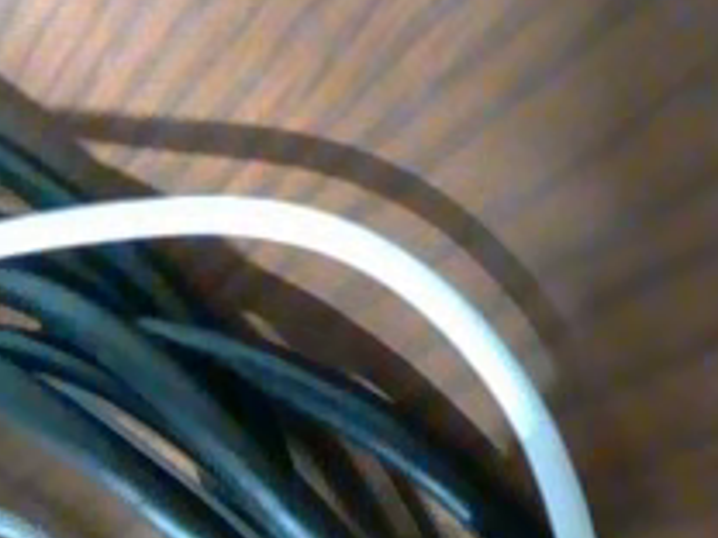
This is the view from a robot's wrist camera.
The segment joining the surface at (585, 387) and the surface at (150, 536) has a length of 6.4 cm.
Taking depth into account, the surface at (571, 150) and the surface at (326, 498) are 4.5 cm apart.
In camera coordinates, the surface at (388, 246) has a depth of 8.8 cm.
